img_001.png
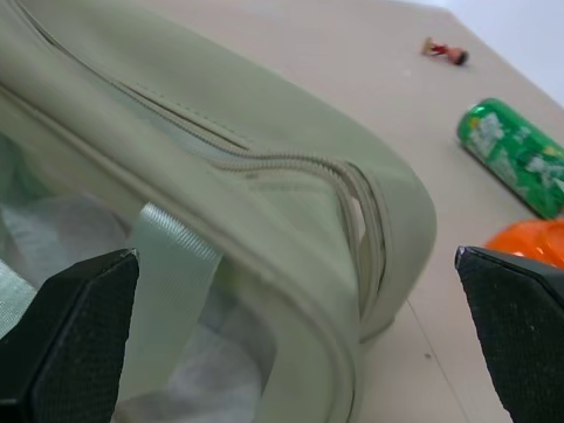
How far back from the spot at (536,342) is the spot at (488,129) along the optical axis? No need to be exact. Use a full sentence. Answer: Seen from the camera, the spot at (488,129) lies further off than the spot at (536,342) by about 39 cm.
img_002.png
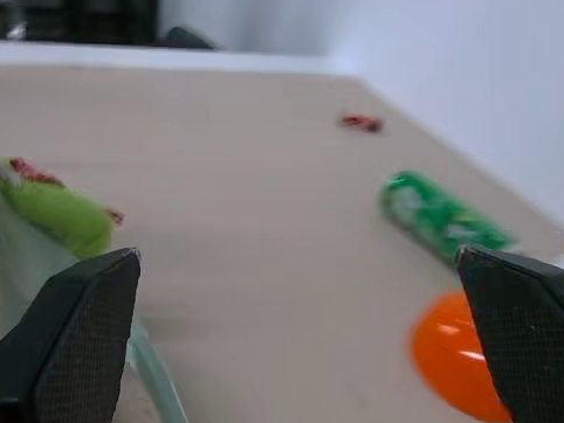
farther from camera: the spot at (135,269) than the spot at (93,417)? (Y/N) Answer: Y
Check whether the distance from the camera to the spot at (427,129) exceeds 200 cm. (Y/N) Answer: N
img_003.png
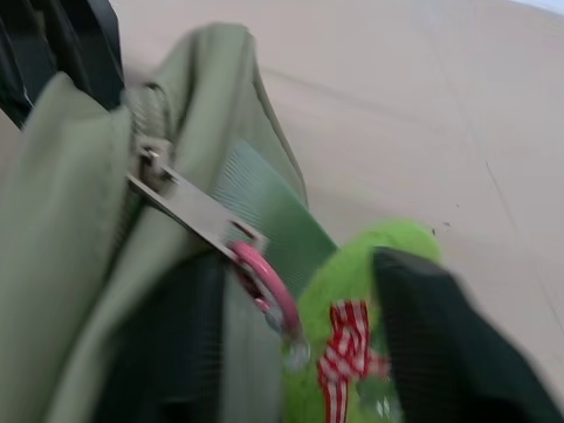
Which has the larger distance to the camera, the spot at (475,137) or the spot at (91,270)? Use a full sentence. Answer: Of the spot at (475,137) and the spot at (91,270), the more remote from the camera is the spot at (475,137).
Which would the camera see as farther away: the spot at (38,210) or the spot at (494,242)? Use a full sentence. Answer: Between the spot at (38,210) and the spot at (494,242), the greater distance from the camera belongs to the spot at (494,242).
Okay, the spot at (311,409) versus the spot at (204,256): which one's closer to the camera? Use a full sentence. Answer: In this photo, of the spot at (311,409) and the spot at (204,256), the one closer to the camera is the spot at (204,256).
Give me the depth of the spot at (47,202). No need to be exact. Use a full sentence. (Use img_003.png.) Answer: Measured from the camera, the spot at (47,202) is 8 cm away.
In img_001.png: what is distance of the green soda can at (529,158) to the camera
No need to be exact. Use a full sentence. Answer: Relative to the camera, the green soda can at (529,158) sits at a depth of 43 cm.
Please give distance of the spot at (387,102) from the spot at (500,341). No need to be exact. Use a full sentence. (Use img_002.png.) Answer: The spot at (500,341) lies at a distance from the spot at (387,102) of about 82 cm.
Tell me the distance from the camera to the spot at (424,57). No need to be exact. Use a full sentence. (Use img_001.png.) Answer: The camera sees the spot at (424,57) at a depth of 68 cm.
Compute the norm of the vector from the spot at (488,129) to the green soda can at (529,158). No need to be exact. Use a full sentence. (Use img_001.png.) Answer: The green soda can at (529,158) lies at a distance from the spot at (488,129) of about 5 cm.
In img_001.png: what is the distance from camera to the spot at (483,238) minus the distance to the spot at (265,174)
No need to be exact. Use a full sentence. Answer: The front-to-back separation from the spot at (265,174) back to the spot at (483,238) is 24 cm.
